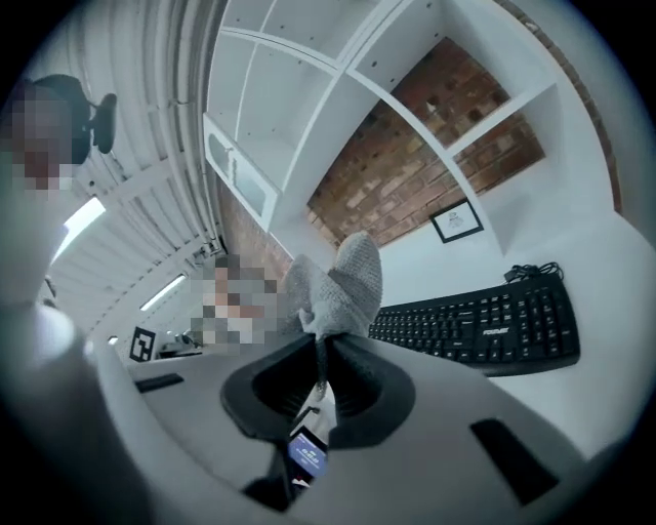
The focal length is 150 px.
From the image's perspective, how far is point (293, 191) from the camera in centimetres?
57.3

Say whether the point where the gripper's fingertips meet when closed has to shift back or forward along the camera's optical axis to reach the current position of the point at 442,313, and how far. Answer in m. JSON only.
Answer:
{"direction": "forward", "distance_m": 0.147}

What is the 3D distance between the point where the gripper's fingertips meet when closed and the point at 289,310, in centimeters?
2.6

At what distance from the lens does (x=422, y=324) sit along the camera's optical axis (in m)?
0.273

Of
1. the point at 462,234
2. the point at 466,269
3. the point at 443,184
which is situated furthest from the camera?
the point at 443,184

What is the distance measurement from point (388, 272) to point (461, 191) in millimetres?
423

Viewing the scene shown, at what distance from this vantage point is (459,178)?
0.208 metres

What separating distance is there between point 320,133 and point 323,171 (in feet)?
0.836

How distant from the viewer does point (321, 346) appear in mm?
95

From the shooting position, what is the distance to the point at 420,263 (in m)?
0.500

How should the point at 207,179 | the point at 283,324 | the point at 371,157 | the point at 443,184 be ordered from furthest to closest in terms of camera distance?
1. the point at 207,179
2. the point at 371,157
3. the point at 443,184
4. the point at 283,324

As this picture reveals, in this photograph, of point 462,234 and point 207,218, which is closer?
point 462,234

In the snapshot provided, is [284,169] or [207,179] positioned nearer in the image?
[284,169]

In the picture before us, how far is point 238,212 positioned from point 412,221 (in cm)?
184.8

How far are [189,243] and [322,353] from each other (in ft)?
11.876

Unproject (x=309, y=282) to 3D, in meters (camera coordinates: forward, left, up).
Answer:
(0.118, 0.014, -0.019)

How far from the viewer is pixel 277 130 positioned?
589 mm

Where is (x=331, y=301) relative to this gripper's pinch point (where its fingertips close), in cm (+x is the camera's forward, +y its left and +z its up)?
(0.0, -1.0, 2.2)

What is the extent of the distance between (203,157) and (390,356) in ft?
6.635

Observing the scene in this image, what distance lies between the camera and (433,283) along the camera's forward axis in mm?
370

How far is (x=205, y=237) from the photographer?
7.568 ft

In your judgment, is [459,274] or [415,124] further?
[459,274]

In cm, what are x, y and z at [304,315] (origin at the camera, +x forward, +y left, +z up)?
(10.7, 1.6, -4.1)

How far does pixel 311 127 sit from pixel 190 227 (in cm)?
313.0

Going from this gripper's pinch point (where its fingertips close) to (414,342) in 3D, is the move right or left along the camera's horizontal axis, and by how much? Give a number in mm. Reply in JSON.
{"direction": "right", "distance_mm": 176}

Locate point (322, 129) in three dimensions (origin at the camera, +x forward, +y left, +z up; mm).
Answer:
(344, 11, 341)

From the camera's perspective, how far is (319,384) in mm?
94
